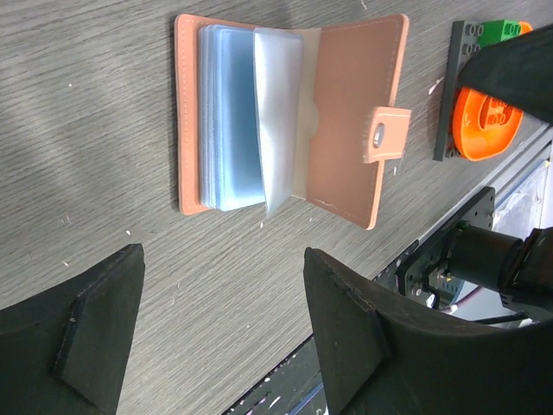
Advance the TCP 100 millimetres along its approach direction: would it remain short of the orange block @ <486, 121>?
yes
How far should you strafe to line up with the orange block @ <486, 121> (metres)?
0.254 to the right
